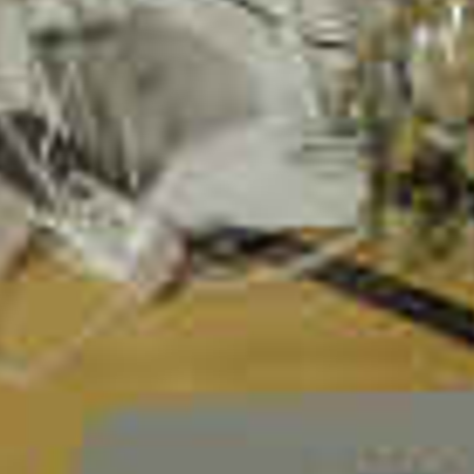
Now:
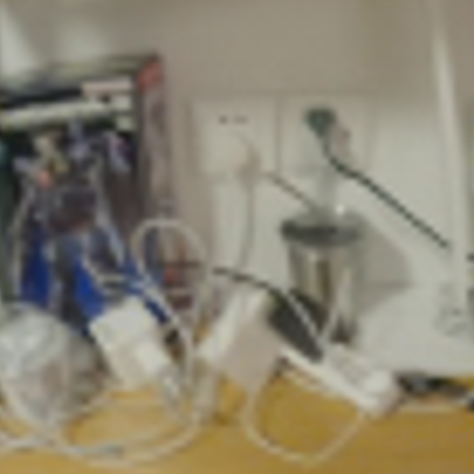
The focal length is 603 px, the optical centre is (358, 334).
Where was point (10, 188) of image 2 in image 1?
out of view
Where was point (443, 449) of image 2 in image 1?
[246, 352]
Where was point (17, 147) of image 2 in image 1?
out of view
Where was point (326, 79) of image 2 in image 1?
out of view
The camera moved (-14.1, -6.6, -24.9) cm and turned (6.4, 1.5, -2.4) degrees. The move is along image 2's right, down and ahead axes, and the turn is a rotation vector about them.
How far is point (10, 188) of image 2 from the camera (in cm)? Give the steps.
Same point in image 1: out of view, so can't triangulate
Depth by eye ≈ 52.6 cm
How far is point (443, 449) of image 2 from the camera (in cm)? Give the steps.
Same point in image 1: (246, 352)
Lens distortion: small
Corrected for the turn = (246, 352) rotated by (-6.4, -1.5, 2.4) degrees = (226, 415)
Disparity in x = 226 − 443 = -217 px
Pixels from centre = 226 − 358 = -132 px
Depth = (focal length × move right − pixels from centre × move ahead) / disparity = (603 × (-14.1) − (-132) × (-24.9)) / (-217) = (-8502.3 − 3286.8) / (-217) = -11789.1 / (-217) = 54.3 cm
